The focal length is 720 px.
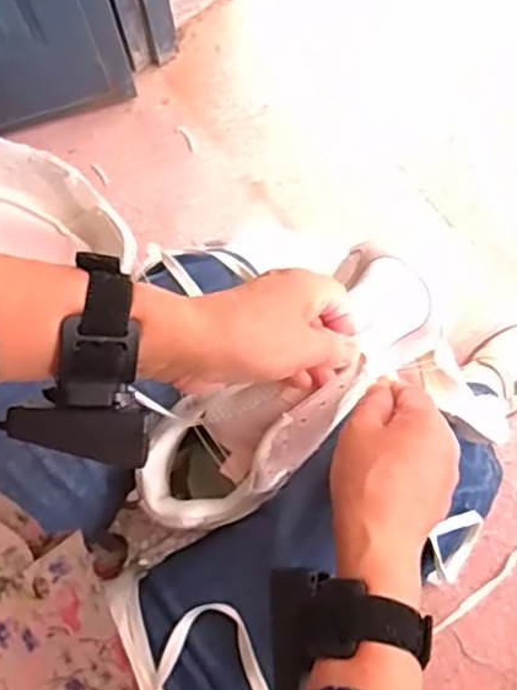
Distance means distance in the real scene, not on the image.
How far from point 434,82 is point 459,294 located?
365mm

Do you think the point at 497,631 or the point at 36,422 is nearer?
the point at 36,422

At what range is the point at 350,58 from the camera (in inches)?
44.10

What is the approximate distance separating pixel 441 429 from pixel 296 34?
882 millimetres

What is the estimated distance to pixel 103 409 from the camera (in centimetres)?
35.6

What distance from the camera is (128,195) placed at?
1.018 m

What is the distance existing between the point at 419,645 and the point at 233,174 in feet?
2.621

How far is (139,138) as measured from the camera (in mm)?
1057

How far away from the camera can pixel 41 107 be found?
3.305ft

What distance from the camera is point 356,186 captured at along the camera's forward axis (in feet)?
3.364

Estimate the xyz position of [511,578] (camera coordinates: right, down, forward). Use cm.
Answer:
(30.5, 28.3, 87.8)

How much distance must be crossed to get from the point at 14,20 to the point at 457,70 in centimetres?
66.2

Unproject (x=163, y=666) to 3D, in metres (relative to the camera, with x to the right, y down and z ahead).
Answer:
(-0.056, 0.189, 0.420)

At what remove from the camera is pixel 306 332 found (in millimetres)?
362

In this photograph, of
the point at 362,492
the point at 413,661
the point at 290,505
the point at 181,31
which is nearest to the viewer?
the point at 413,661

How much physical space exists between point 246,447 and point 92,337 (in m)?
0.177

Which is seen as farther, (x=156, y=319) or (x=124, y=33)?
(x=124, y=33)

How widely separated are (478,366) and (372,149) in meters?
0.372

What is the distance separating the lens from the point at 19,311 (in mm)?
310

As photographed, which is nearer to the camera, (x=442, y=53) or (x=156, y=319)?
(x=156, y=319)

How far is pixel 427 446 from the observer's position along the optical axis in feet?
1.293

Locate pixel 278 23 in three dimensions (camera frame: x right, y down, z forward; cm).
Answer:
(3.0, -49.2, 111.5)

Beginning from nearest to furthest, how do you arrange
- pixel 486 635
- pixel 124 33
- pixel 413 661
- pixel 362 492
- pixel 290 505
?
pixel 413 661, pixel 362 492, pixel 290 505, pixel 486 635, pixel 124 33
